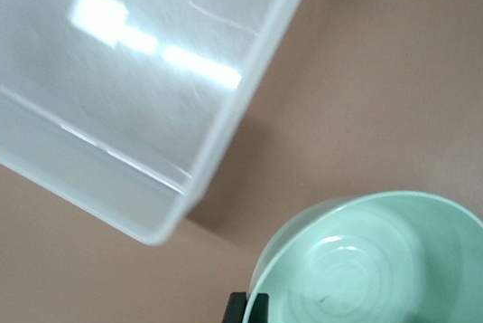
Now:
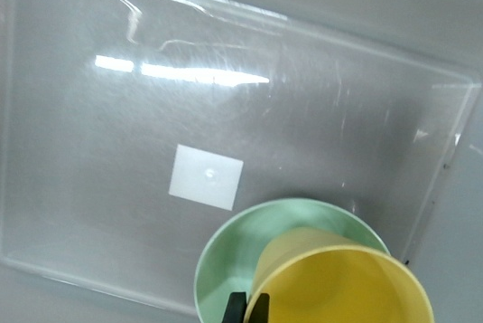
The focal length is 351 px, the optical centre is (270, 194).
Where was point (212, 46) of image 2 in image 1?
out of view
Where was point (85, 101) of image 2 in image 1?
out of view
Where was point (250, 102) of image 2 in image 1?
out of view
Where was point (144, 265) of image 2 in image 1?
[44, 86]
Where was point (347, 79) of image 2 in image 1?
out of view
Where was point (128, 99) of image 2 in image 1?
out of view
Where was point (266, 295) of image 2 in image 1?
on the gripper
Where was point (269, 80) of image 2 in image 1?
out of view
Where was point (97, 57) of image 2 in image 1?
out of view
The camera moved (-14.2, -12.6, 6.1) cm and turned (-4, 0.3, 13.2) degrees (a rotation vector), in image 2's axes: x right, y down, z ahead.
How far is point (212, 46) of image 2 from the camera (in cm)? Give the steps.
Same point in image 1: out of view, so can't triangulate
Depth by eye ≈ 21.8 cm
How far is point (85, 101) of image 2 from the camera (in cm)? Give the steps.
Same point in image 1: out of view, so can't triangulate
Depth by eye ≈ 23.0 cm
